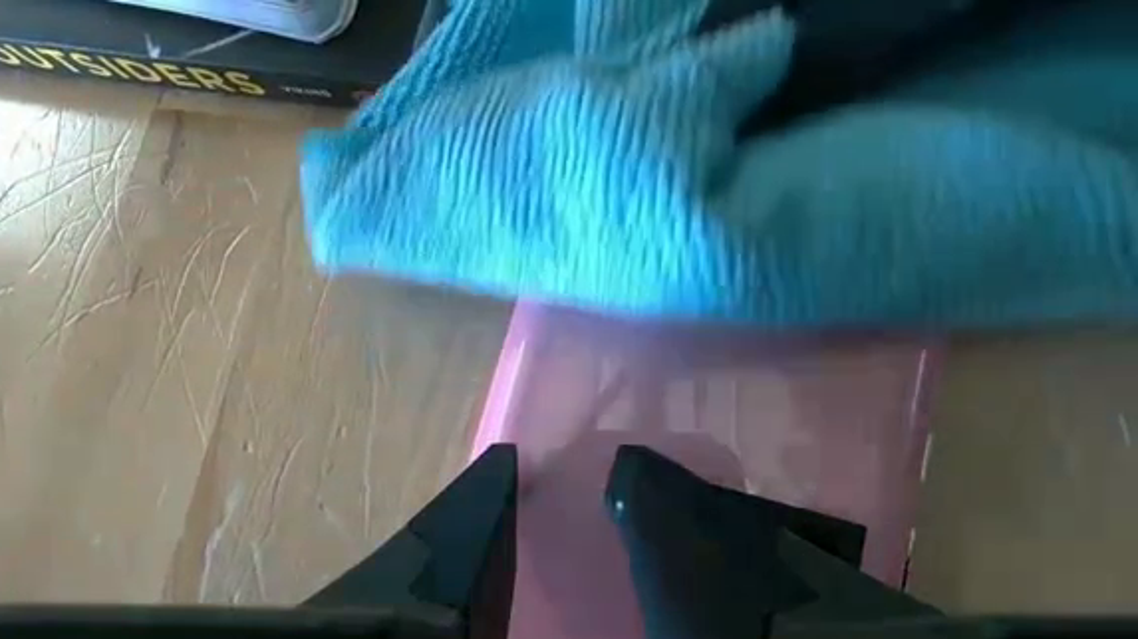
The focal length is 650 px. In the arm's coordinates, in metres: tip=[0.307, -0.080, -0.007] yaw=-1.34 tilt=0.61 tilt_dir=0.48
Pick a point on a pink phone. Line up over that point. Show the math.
Pink phone: at (702, 425)
Going straight down, the gripper lands at: (566, 474)
Gap right in the image ≈ 0.022 m
Gap up in the image ≈ 0.008 m
Image right, in the arm's axes = (cos(yaw), sin(yaw)) = (cos(-1.34), sin(-1.34)) = (0.229, -0.973)
Image up, in the arm's axes = (-sin(yaw), cos(yaw)) = (0.973, 0.229)
Move = gap right * image right + gap up * image up = 0.022 * (0.229, -0.973) + 0.008 * (0.973, 0.229) = (0.013, -0.020) m
New position = tip + move = (0.307, -0.080) + (0.013, -0.020) = (0.320, -0.100) m
Distance to move = sqrt(0.013^2 + (-0.020)^2) = 0.024 m
Lined up before moving (within 0.02 m)? 0.024 >= 0.02, so no
